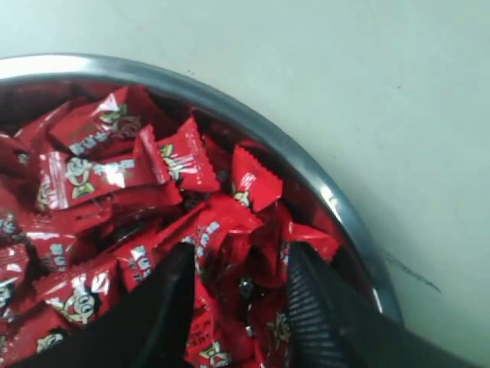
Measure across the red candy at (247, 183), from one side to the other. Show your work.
Actual size: about 1.5 cm
Opposite edges: (235, 198), (262, 166)
Apparent size = sqrt((262 - 235)^2 + (198 - 166)^2) = 42 px
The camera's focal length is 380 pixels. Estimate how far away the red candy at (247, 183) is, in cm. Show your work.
Depth = focal length * actual size / apparent size = 380 * 1.5 / 42 = 13.6 cm
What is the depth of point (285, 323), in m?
0.151
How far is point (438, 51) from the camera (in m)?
0.163
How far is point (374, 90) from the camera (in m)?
0.163
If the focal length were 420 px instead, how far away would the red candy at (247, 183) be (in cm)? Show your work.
Depth = focal length * actual size / apparent size = 420 * 1.5 / 42 = 15.0 cm
